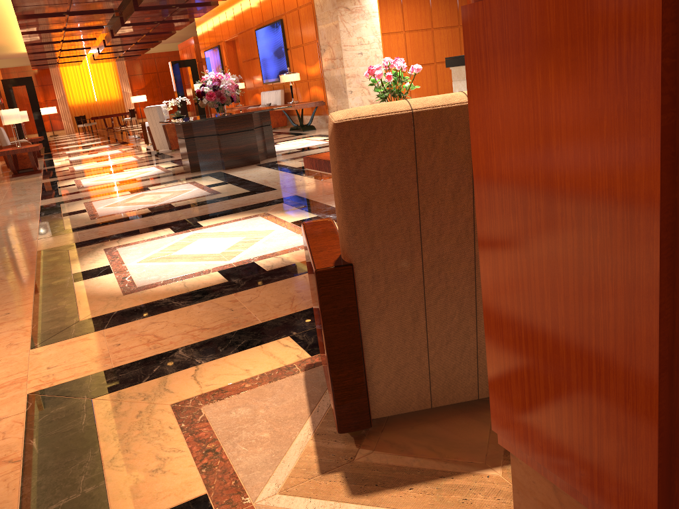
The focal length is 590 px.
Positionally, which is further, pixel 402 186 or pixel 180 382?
pixel 180 382

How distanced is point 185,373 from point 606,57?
6.59 ft

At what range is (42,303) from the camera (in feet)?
11.2

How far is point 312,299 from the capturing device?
203 cm

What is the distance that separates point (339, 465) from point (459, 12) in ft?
47.1

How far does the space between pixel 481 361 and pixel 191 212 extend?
14.0 ft

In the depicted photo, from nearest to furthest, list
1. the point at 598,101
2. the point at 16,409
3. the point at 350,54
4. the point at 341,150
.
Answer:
the point at 598,101
the point at 341,150
the point at 16,409
the point at 350,54

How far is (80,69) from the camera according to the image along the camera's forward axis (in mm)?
31757

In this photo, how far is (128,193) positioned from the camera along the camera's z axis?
723cm

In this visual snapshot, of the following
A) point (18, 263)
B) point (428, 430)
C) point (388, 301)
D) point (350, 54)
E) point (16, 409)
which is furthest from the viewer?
point (350, 54)

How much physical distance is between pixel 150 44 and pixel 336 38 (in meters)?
14.2

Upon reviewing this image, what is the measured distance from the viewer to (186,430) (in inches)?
75.4

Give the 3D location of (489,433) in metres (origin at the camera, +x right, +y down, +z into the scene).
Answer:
(0.43, 0.58, 1.70)

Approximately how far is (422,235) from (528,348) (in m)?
0.62

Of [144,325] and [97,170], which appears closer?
[144,325]

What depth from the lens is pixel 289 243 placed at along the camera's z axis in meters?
4.00

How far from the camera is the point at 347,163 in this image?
56.7 inches

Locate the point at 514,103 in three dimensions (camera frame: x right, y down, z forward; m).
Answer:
(0.25, -0.19, 0.85)

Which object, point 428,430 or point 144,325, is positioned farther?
point 144,325

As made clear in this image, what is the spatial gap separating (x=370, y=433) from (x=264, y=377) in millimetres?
571

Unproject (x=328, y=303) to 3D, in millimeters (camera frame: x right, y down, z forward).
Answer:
(-29, 194, 1567)

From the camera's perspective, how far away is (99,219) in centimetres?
583

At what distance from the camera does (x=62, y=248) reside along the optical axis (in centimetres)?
475
